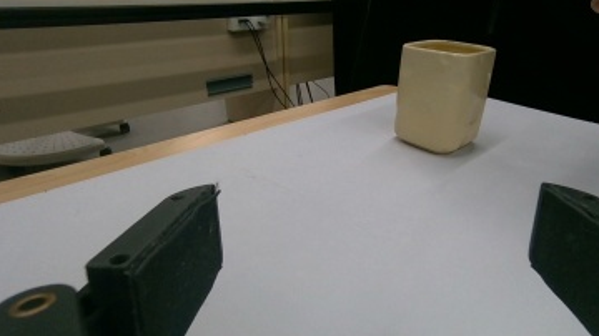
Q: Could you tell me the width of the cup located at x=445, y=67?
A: approx. 96 mm
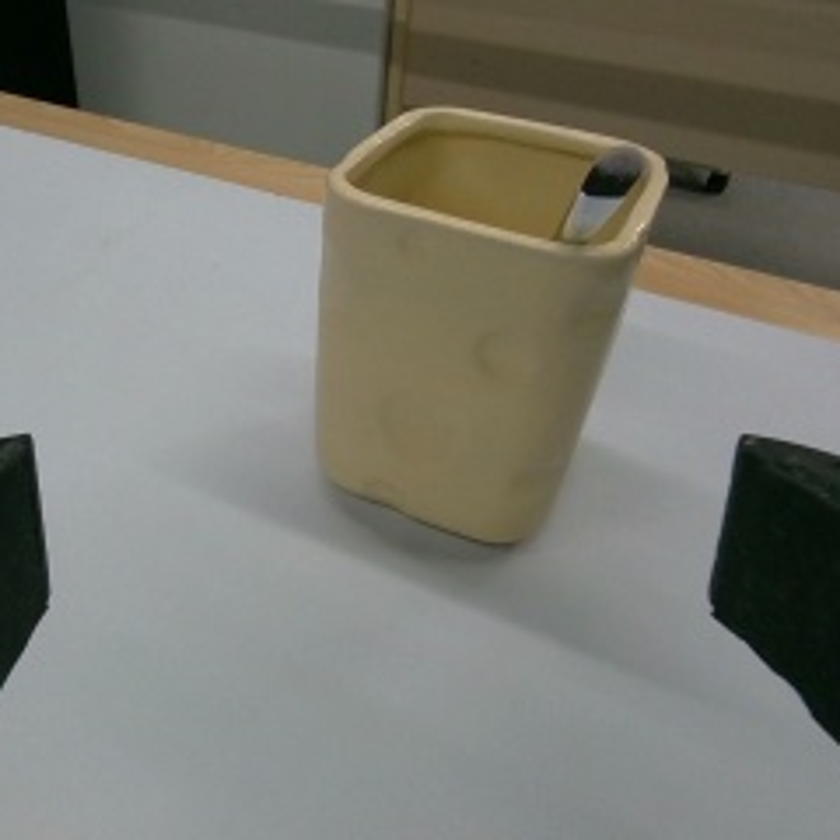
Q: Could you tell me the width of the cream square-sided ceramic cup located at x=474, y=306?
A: approx. 78 mm
